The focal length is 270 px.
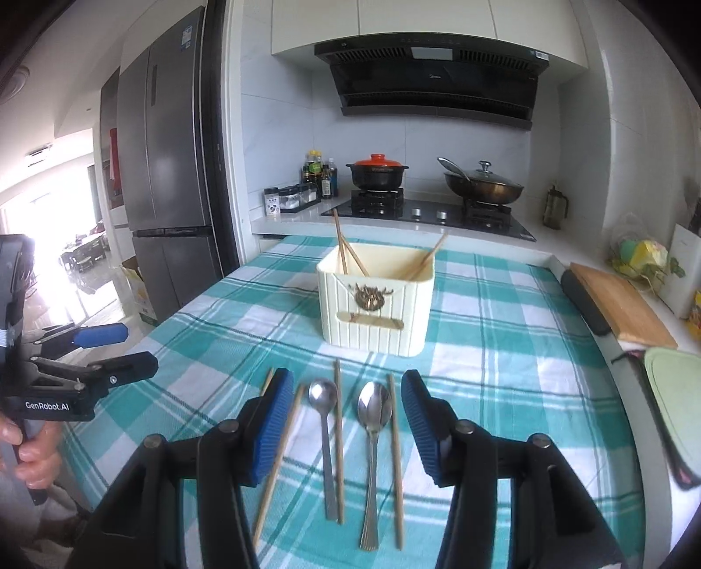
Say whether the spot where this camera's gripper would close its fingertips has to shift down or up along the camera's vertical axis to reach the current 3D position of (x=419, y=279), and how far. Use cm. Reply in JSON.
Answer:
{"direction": "up", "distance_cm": 7.3}

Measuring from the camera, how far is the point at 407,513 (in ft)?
0.65

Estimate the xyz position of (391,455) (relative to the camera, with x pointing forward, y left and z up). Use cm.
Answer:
(25.8, -4.9, -16.7)

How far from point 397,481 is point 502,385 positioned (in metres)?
0.21

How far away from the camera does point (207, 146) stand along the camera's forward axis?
0.76 meters

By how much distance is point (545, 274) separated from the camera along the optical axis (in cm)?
62.0

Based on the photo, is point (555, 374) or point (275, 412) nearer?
point (275, 412)

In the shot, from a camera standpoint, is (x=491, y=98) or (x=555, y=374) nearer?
(x=555, y=374)

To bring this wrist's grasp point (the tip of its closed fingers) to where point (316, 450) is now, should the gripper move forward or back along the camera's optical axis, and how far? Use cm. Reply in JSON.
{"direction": "forward", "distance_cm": 13.6}

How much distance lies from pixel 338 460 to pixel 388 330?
0.630ft

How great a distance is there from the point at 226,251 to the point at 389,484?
0.98 meters

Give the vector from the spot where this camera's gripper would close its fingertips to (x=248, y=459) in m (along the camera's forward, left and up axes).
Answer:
(-0.062, 0.030, -0.010)

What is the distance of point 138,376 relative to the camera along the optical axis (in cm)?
13.6

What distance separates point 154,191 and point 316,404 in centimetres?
130.4

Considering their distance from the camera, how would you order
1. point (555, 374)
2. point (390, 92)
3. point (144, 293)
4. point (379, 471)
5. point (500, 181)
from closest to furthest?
point (379, 471)
point (555, 374)
point (500, 181)
point (390, 92)
point (144, 293)

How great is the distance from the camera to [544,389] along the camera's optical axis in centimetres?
30.4

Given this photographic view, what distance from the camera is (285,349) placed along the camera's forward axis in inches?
16.47

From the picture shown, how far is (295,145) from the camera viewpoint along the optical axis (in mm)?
1102

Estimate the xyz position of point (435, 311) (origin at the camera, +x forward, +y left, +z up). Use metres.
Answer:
(0.494, -0.171, -0.017)

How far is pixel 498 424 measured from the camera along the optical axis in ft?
0.90

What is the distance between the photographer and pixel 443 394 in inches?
12.93

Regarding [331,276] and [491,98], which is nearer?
[331,276]

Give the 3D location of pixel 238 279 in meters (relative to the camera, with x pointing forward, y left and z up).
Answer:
(0.651, 0.277, 0.061)

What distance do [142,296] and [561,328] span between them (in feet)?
7.46

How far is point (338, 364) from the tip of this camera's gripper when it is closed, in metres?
0.26

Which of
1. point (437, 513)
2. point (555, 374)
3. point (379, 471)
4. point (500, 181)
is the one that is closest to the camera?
point (437, 513)

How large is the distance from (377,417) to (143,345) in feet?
1.51
